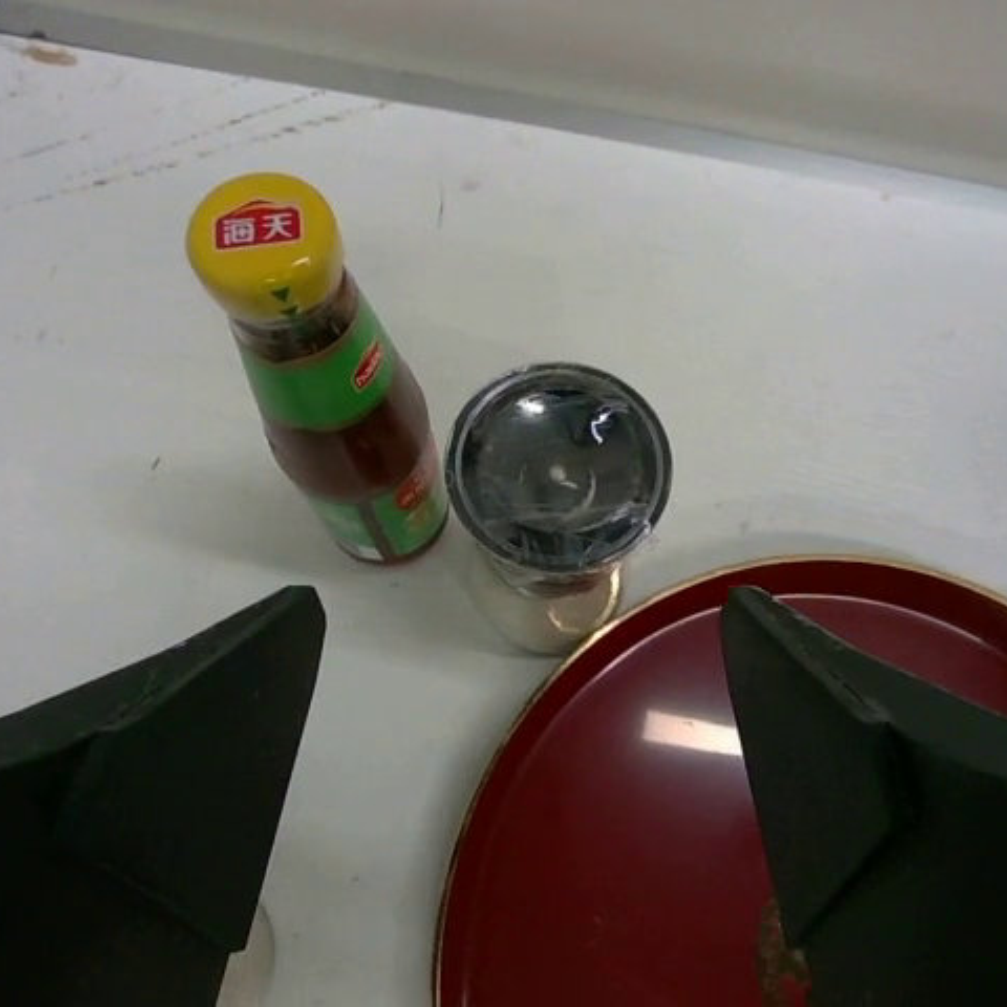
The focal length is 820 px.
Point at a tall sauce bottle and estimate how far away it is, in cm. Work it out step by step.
Position in the image: (338, 397)
Edge pixels: (256, 401), (388, 335)
Span in pixels = √((388 − 256)² + (401 − 335)²) = 148 px
Physical span ≈ 4.0 cm
Depth = focal length × physical span ÷ span in pixels = 820 × 4.0 ÷ 148 = 22.2 cm
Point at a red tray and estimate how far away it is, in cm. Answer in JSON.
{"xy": [609, 886], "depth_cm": 30.8}
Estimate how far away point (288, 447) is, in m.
0.24
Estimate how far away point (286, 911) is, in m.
0.30
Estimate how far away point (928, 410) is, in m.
0.38
